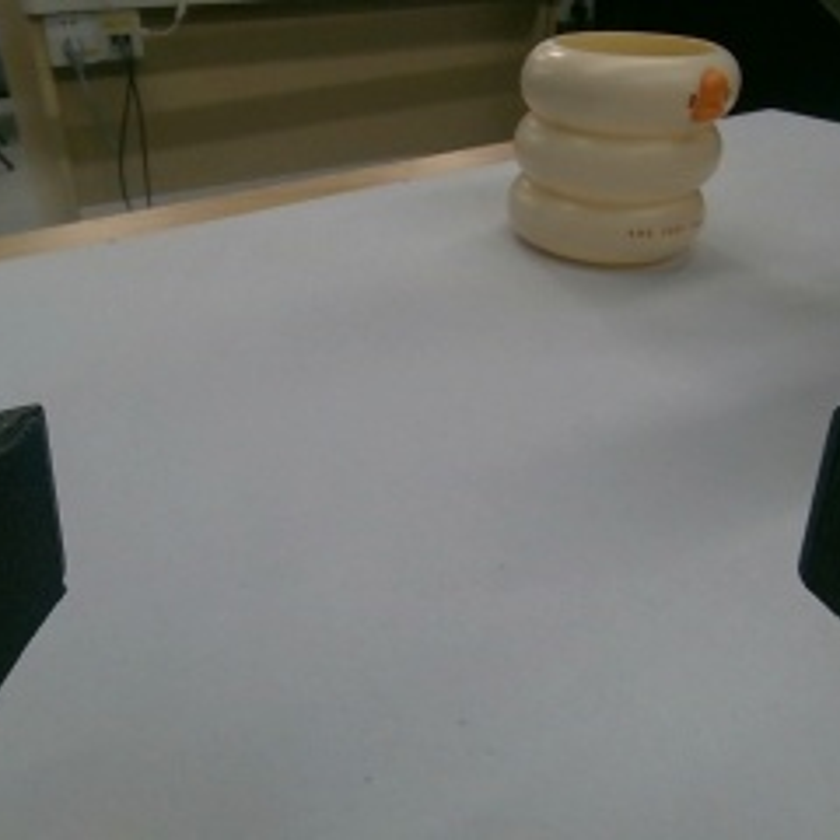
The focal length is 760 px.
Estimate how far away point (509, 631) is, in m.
0.20
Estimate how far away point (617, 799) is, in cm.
16.1
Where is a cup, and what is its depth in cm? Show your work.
Position in the image: (631, 92)
Endpoints: (515, 135), (720, 159)
Apparent size = √((720 − 515)² + (159 − 135)²) = 206 px
Real size ≈ 10.0 cm
Distance = focal length × real size ÷ apparent size = 760 × 10.0 ÷ 206 = 36.9 cm
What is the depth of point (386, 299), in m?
0.37
